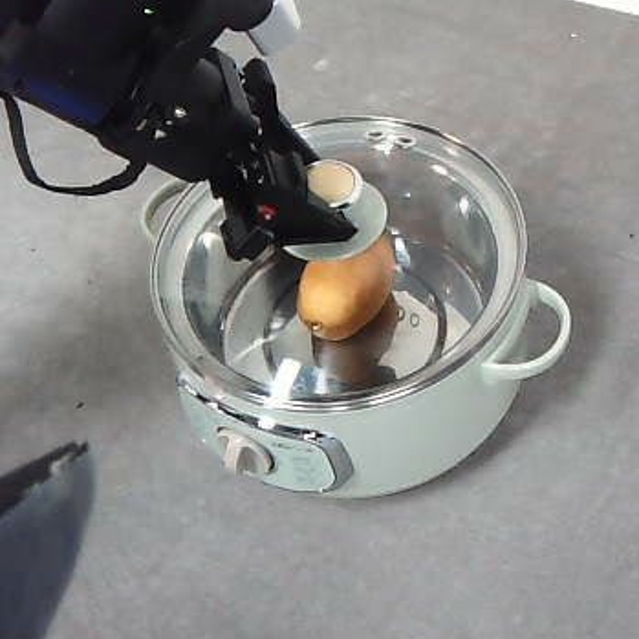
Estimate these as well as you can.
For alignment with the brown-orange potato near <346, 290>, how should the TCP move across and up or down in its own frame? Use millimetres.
31 millimetres left / 116 millimetres down.
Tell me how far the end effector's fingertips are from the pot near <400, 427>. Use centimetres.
About 34.9 centimetres.
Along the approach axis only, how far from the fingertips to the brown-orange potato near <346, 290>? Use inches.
About 15.6 inches.
